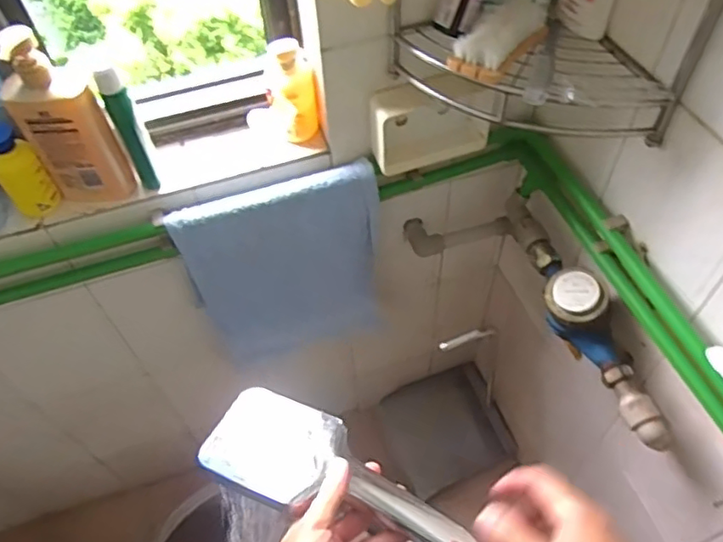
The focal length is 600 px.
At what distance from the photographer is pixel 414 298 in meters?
1.242

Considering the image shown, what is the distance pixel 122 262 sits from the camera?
2.884ft

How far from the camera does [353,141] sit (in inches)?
33.65

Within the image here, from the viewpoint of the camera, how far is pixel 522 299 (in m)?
1.273

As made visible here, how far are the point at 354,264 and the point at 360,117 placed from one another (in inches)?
10.75

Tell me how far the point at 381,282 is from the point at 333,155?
1.138 ft

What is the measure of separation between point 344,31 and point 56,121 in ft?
1.157

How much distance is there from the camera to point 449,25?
2.293 ft

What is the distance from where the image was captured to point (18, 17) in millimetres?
664

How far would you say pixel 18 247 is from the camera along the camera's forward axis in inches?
31.41

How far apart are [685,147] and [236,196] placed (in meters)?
0.571

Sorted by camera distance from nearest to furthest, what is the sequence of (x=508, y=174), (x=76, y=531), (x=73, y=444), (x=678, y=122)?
(x=678, y=122) < (x=508, y=174) < (x=73, y=444) < (x=76, y=531)

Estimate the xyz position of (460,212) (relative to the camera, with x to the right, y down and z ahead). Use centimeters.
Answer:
(17.5, -10.4, 105.3)

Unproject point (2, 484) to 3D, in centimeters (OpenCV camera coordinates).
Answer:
(-74.7, 44.3, 125.9)

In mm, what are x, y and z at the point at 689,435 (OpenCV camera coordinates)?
(440, 219, 816)

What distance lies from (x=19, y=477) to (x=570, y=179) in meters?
1.232

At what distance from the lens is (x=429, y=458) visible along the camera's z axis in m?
1.633

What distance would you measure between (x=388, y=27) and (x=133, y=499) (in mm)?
1261

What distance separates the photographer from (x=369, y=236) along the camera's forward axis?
3.155 ft

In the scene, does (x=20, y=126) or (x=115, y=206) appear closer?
(x=20, y=126)

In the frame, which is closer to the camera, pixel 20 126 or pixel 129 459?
pixel 20 126

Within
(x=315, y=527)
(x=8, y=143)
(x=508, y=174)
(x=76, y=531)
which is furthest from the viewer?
(x=76, y=531)

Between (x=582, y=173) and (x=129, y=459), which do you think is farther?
(x=129, y=459)
